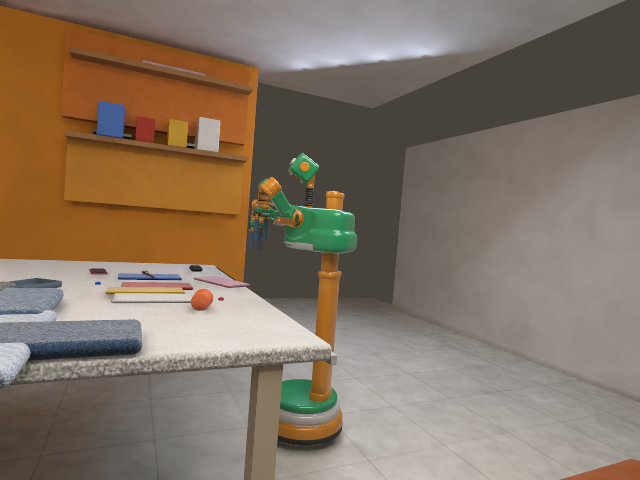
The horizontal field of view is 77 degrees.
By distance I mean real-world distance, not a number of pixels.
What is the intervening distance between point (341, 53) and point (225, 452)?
120.09 inches

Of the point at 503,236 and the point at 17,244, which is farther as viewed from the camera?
the point at 503,236

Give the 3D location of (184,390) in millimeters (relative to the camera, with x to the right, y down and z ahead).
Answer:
(-821, 912, 2450)

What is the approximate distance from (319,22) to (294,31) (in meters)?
0.255

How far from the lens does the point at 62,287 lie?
168.3 centimetres

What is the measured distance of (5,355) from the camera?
0.794 metres

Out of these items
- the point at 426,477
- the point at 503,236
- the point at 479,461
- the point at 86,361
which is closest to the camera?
the point at 86,361

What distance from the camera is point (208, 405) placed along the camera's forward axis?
2.281 meters

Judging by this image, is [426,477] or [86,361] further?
[426,477]

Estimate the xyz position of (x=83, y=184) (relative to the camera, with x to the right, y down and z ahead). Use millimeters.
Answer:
(-1885, -442, 3223)

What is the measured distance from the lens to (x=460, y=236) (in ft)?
14.721

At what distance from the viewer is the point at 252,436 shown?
111.8cm

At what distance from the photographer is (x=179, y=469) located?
1.689 meters

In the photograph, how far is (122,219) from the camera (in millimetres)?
3436

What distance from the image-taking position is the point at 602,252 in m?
3.125

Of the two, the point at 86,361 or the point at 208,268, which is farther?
the point at 208,268

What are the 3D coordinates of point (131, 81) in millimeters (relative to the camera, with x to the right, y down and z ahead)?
(-1546, -1300, 3315)

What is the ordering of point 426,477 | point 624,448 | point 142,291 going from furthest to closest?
point 624,448 > point 426,477 > point 142,291

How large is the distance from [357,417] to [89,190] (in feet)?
8.757

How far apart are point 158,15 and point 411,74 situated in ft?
7.160

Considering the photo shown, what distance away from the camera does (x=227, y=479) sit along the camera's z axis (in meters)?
1.649

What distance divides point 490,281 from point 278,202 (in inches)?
120.10

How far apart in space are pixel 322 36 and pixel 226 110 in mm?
1085
